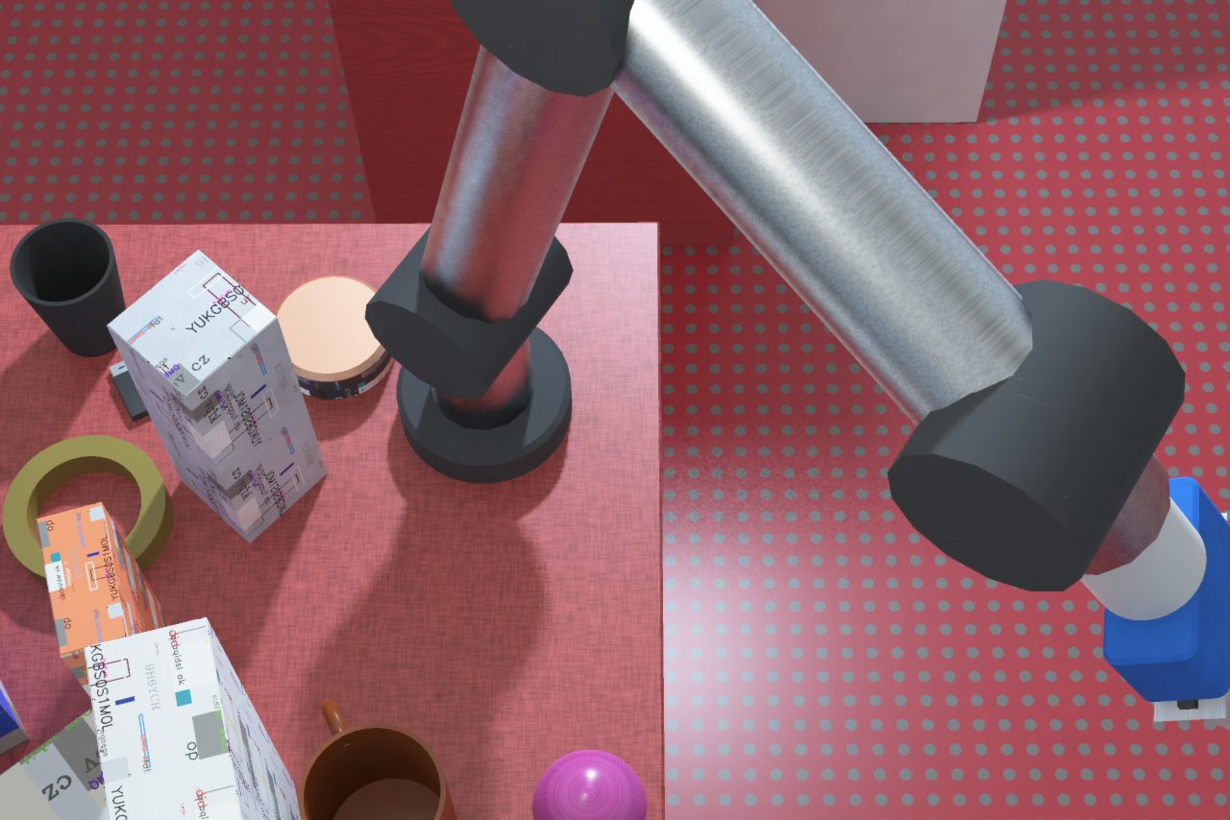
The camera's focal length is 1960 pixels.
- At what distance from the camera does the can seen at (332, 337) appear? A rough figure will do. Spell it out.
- One hundred thirty-five centimetres.
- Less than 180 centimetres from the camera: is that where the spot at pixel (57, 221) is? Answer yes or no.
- Yes.
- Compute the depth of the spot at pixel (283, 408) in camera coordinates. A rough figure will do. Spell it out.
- One hundred twenty-three centimetres.
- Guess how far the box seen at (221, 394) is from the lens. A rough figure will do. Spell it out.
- One hundred sixteen centimetres.
